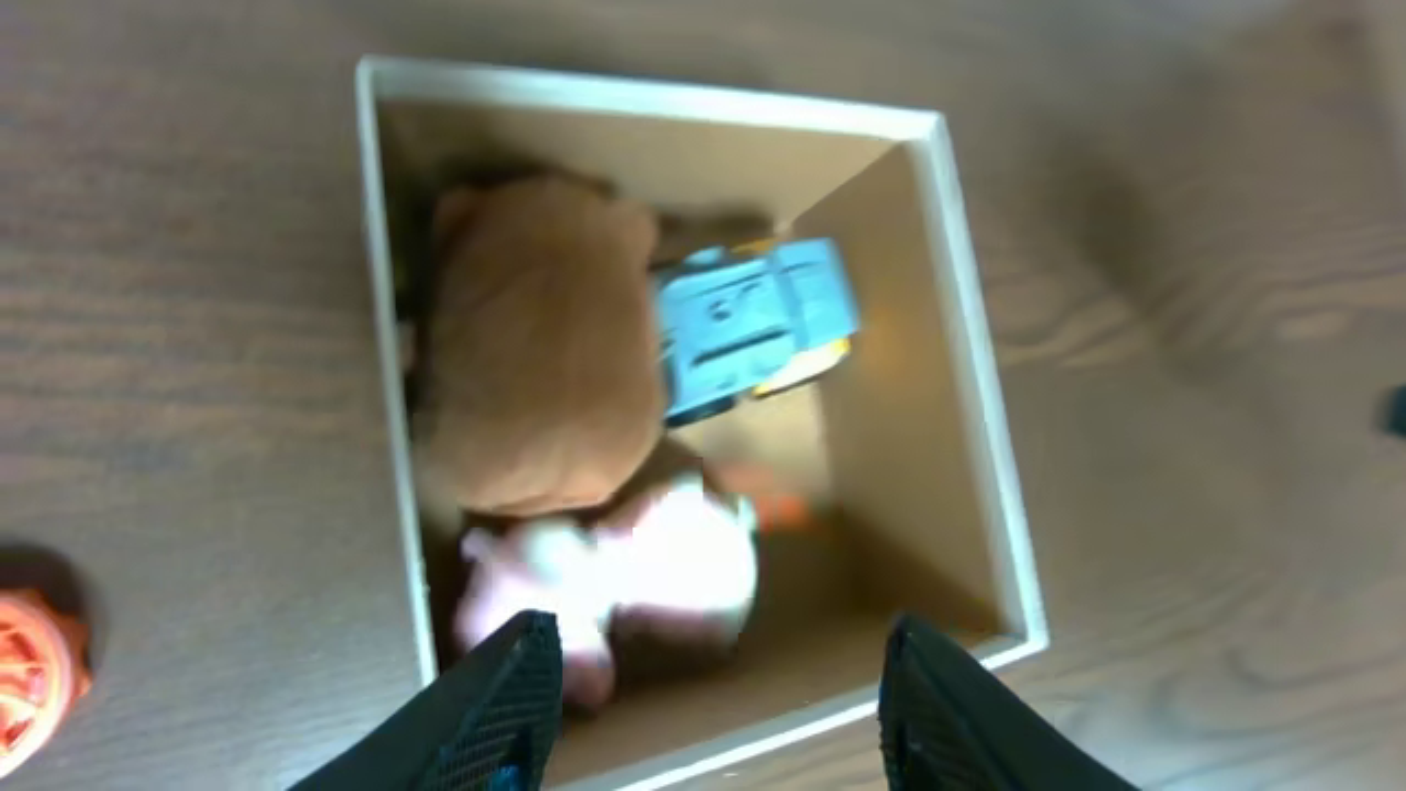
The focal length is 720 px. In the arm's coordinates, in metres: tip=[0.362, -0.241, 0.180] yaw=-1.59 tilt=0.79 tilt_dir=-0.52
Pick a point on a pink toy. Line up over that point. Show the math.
Pink toy: pixel (655, 574)
Where the gripper would land: (508, 593)
Gap right in the image ≈ 0.049 m
Gap up in the image ≈ 0.006 m
Image right, in the arm's axes = (cos(yaw), sin(yaw)) = (cos(-1.59), sin(-1.59)) = (-0.019, -1.000)
Image up, in the arm's axes = (-sin(yaw), cos(yaw)) = (1.000, -0.019)
Move = gap right * image right + gap up * image up = 0.049 * (-0.019, -1.000) + 0.006 * (1.000, -0.019) = (0.005, -0.049) m
Goal = tip + move = (0.362, -0.241) + (0.005, -0.049) = (0.367, -0.290) m
Distance to move = sqrt(0.005^2 + (-0.049)^2) = 0.049 m
Lined up before the move (within 0.02 m)? 0.049 >= 0.02, so no
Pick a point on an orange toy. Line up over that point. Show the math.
Orange toy: pixel (47, 682)
Where the gripper would land: (508, 593)
Gap right in the image ≈ -0.114 m
Gap up in the image ≈ -0.023 m
Image right, in the arm's axes = (cos(yaw), sin(yaw)) = (cos(-1.59), sin(-1.59)) = (-0.019, -1.000)
Image up, in the arm's axes = (-sin(yaw), cos(yaw)) = (1.000, -0.019)
Move = gap right * image right + gap up * image up = -0.114 * (-0.019, -1.000) + (-0.023) * (1.000, -0.019) = (-0.021, 0.114) m
Goal = tip + move = (0.362, -0.241) + (-0.021, 0.114) = (0.341, -0.127) m
Distance to move = sqrt((-0.021)^2 + 0.114^2) = 0.116 m
Lined up before the move (within 0.02 m)? 0.116 >= 0.02, so no
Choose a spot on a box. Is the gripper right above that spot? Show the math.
Box: pixel (886, 440)
Where the gripper would land: (508, 593)
Gap right in the image ≈ 0.143 m
Gap up in the image ≈ 0.058 m
Image right, in the arm's axes = (cos(yaw), sin(yaw)) = (cos(-1.59), sin(-1.59)) = (-0.019, -1.000)
Image up, in the arm's axes = (-sin(yaw), cos(yaw)) = (1.000, -0.019)
Move = gap right * image right + gap up * image up = 0.143 * (-0.019, -1.000) + 0.058 * (1.000, -0.019) = (0.055, -0.144) m
Goal = tip + move = (0.362, -0.241) + (0.055, -0.144) = (0.417, -0.385) m
Distance to move = sqrt(0.055^2 + (-0.144)^2) = 0.154 m
Lined up (within 0.02 m)? 0.154 >= 0.02, so no
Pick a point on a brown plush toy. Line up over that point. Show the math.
Brown plush toy: pixel (539, 418)
Where the gripper would land: (508, 593)
Gap right in the image ≈ 0.000 m
Gap up in the image ≈ 0.049 m
Image right, in the arm's axes = (cos(yaw), sin(yaw)) = (cos(-1.59), sin(-1.59)) = (-0.019, -1.000)
Image up, in the arm's axes = (-sin(yaw), cos(yaw)) = (1.000, -0.019)
Move = gap right * image right + gap up * image up = 0.000 * (-0.019, -1.000) + 0.049 * (1.000, -0.019) = (0.049, -0.001) m
Goal = tip + move = (0.362, -0.241) + (0.049, -0.001) = (0.411, -0.242) m
Distance to move = sqrt(0.049^2 + (-0.001)^2) = 0.049 m
Lined up before the move (within 0.02 m)? 0.049 >= 0.02, so no
